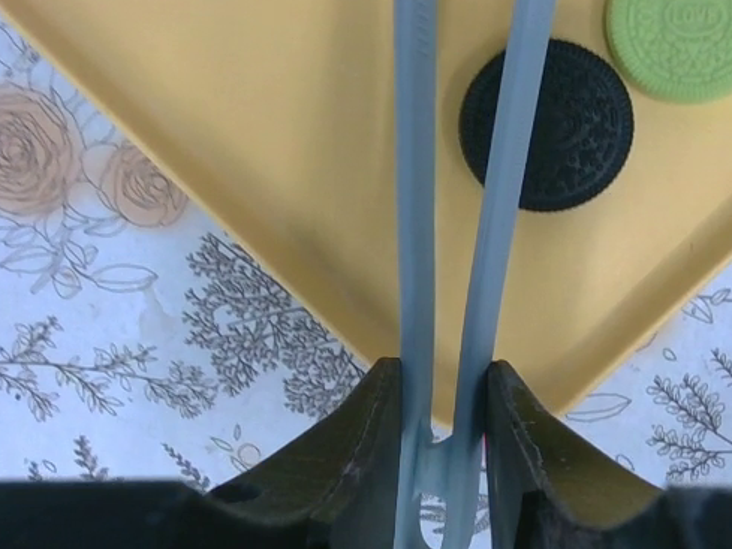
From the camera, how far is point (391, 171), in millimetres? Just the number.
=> 188
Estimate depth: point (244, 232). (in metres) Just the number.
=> 0.188
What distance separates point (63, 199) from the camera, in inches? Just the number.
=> 8.3
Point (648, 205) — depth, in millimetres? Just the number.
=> 175
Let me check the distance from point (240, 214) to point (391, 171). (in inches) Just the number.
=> 1.8
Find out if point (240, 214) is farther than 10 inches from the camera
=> nope
